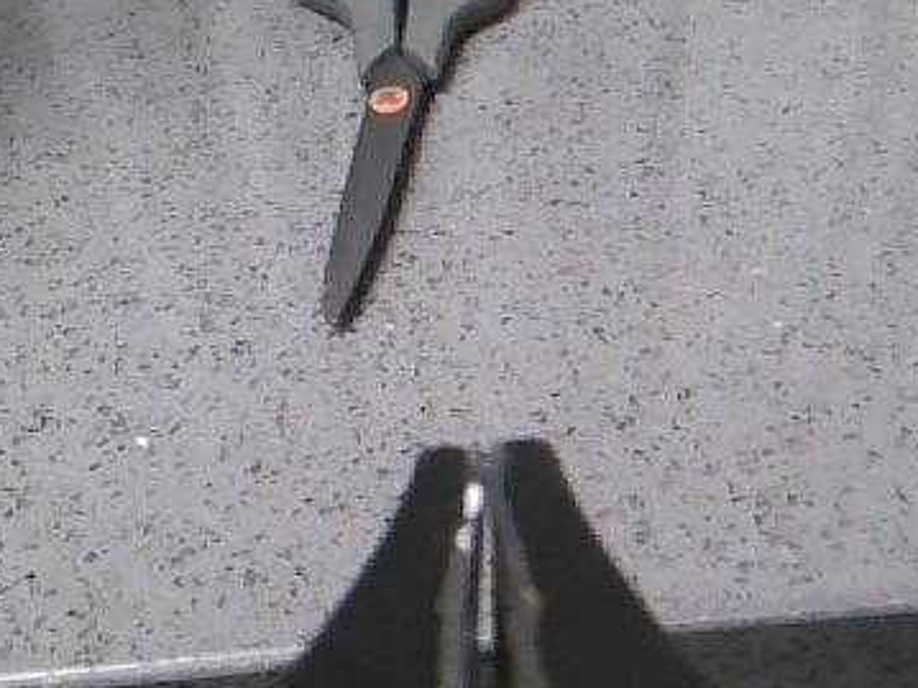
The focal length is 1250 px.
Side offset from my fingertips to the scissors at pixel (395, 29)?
2.4 centimetres to the left
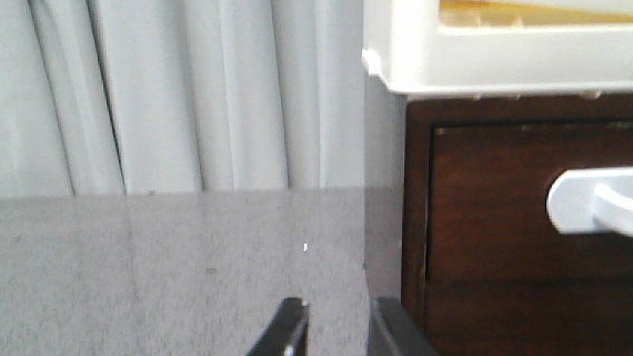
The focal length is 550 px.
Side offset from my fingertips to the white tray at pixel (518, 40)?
8.4 centimetres to the right
